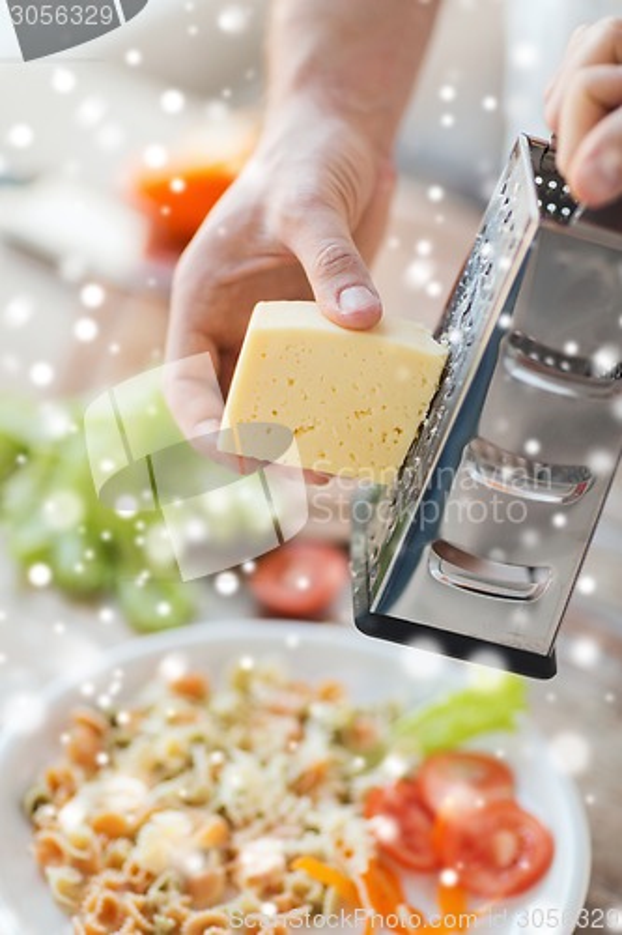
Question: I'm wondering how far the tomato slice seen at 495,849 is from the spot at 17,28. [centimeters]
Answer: 63.8 cm

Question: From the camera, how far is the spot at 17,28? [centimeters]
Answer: 116.3 cm

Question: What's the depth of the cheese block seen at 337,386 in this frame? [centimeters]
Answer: 68.6 cm

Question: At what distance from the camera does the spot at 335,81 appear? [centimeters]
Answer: 94.1 cm

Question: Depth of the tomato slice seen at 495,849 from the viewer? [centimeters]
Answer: 86.5 cm

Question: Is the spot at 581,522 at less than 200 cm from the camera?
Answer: yes

